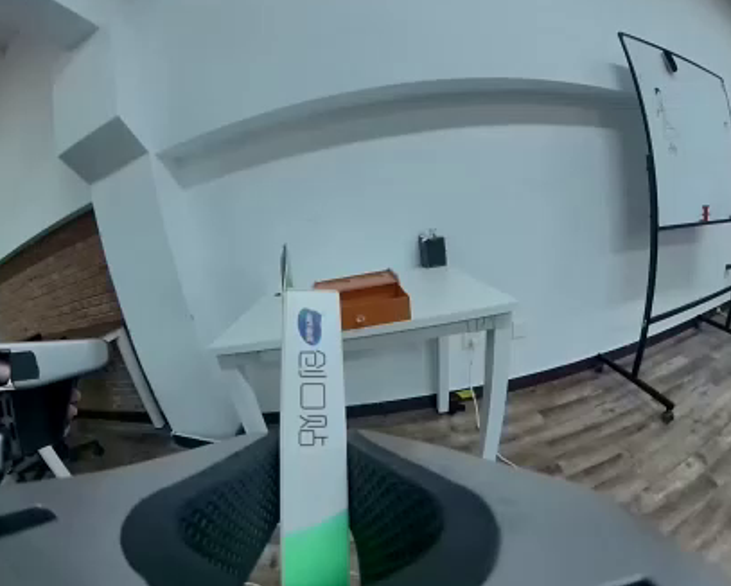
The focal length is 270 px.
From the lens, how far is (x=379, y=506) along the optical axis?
8.0cm

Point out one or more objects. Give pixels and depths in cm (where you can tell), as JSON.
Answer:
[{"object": "stand", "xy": [685, 159]}, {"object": "orange box", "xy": [361, 299]}, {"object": "white table", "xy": [451, 317], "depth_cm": 71.7}, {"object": "bandage box", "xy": [311, 435], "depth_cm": 9.1}]

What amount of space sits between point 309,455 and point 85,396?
278.7 centimetres

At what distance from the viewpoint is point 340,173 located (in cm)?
122.0

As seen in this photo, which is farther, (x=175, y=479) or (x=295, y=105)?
(x=295, y=105)

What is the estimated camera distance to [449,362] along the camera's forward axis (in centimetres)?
148.0

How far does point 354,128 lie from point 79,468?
270.9 centimetres

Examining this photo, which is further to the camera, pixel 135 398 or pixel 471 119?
pixel 135 398

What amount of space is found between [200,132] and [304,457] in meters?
1.362

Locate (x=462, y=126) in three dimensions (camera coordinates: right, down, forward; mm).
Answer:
(499, -802, 1213)

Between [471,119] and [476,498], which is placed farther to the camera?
[471,119]

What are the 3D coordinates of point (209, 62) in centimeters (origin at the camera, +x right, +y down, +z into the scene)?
(-65.9, -107.6, 88.1)

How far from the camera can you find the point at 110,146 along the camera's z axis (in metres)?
0.812

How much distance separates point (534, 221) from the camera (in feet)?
4.433

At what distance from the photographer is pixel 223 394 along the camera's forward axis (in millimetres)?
1250

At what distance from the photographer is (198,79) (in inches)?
35.27

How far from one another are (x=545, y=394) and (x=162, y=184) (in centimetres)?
239.5

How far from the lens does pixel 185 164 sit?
112.7cm
